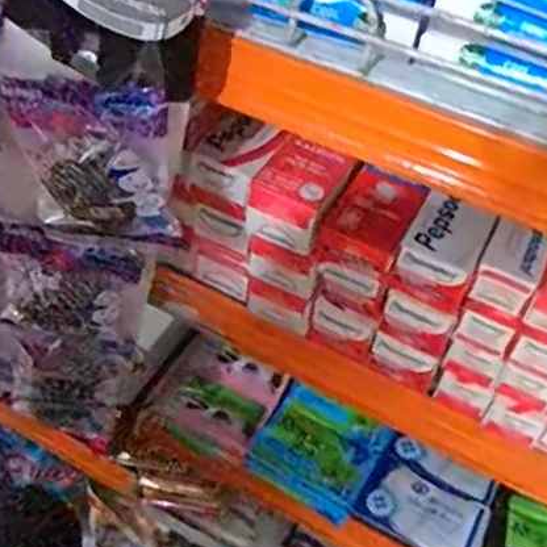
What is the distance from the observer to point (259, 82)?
0.391m

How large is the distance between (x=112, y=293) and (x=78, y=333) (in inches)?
1.62

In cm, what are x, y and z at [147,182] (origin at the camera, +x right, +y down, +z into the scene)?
(-6.5, -4.7, 37.3)

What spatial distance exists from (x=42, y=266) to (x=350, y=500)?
0.324 m

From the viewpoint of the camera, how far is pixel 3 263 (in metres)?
0.478

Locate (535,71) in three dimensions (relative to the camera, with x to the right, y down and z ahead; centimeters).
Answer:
(12.2, -9.4, 34.7)

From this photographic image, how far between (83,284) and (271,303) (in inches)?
5.03

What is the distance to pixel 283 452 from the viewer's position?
641 mm

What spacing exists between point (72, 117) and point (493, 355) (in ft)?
0.905

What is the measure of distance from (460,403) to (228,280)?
17.5 cm

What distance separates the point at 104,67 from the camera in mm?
363

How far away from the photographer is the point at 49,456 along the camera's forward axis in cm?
100.7

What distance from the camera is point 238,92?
0.396 m

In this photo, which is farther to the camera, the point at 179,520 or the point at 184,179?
the point at 179,520

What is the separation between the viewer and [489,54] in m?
0.353

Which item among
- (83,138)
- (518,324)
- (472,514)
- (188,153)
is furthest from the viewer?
(472,514)

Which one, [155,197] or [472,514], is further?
[472,514]

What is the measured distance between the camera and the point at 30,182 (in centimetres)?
41.3

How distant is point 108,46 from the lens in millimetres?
355

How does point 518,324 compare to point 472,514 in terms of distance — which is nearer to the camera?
point 518,324

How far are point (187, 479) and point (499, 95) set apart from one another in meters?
0.547

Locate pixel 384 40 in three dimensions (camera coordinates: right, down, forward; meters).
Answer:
(0.053, -0.113, 0.356)

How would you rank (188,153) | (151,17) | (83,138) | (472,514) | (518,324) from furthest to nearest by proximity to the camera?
1. (472,514)
2. (188,153)
3. (518,324)
4. (83,138)
5. (151,17)
